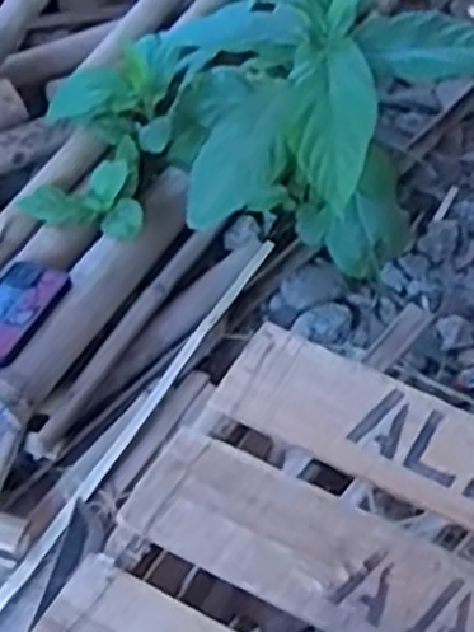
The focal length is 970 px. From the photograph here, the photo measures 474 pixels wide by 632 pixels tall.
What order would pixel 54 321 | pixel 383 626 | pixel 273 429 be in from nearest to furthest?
pixel 383 626, pixel 273 429, pixel 54 321

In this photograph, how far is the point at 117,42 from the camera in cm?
158.0

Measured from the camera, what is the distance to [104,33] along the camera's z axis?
1577mm

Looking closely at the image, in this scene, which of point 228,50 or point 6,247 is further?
point 228,50

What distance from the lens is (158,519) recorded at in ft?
2.24

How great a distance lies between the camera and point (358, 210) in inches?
50.75

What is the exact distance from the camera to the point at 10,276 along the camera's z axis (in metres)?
1.20

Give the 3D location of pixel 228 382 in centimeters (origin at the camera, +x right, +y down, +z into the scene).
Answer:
(-0.7, 5.3, 76.5)

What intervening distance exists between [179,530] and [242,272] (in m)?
0.72

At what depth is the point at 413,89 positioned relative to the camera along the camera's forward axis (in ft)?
5.62

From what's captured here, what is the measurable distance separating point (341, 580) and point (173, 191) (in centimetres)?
79.7

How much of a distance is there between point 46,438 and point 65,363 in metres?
0.10

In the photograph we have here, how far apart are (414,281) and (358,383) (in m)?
0.71

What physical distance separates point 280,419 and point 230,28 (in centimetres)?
85.4

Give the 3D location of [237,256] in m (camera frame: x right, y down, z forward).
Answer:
(0.001, -0.083, 1.384)

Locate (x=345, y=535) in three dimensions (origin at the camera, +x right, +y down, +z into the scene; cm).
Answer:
(7.6, 15.5, 67.1)

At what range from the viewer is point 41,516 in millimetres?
1083

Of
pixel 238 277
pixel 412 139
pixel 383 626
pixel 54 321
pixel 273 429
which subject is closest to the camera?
pixel 383 626

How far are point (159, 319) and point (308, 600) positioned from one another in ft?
2.27

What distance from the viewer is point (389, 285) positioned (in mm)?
1385

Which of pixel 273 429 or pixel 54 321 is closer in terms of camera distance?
pixel 273 429

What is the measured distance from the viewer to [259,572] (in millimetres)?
657

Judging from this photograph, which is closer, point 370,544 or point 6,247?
point 370,544
